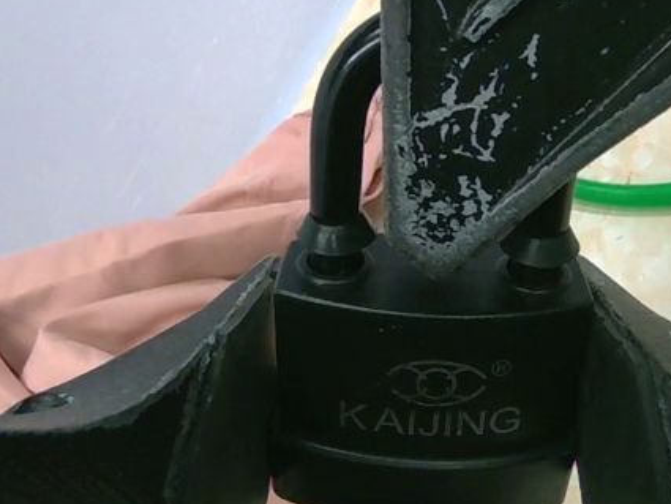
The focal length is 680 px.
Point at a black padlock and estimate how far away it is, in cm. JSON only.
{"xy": [431, 362], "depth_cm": 10.7}
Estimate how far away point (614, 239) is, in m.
0.353
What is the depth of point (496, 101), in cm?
9.2
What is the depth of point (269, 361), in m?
0.114
